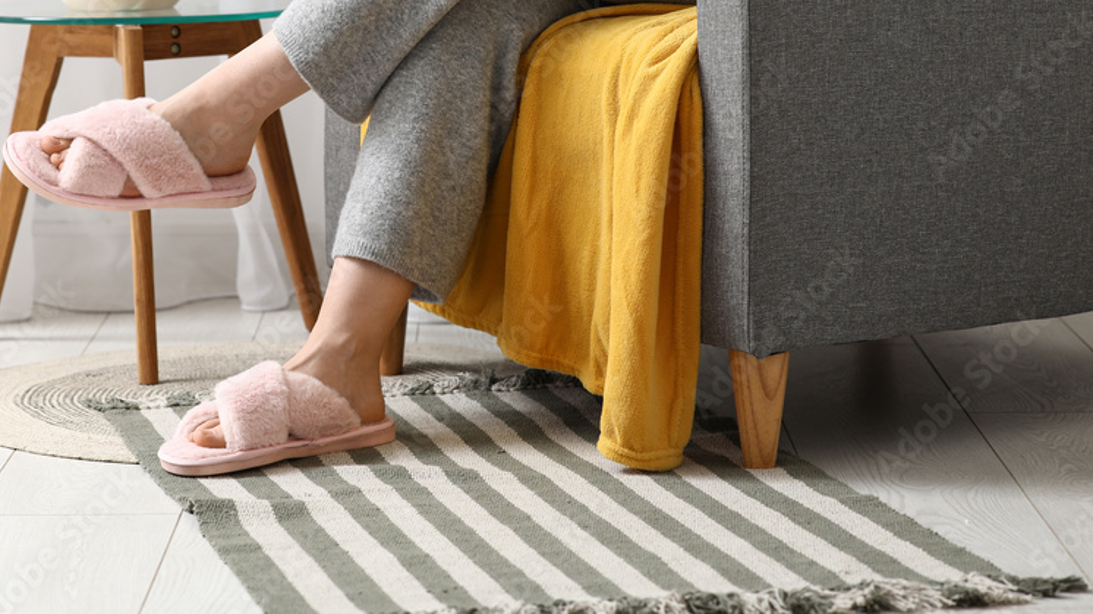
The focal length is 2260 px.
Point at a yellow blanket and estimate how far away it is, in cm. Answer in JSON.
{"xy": [599, 224], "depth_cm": 216.5}
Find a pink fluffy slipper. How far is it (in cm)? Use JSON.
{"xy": [119, 160], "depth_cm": 219.8}
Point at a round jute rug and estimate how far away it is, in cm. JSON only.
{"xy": [107, 377], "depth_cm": 253.3}
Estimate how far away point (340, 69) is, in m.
2.211
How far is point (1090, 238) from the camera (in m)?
2.191
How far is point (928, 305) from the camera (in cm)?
213.4
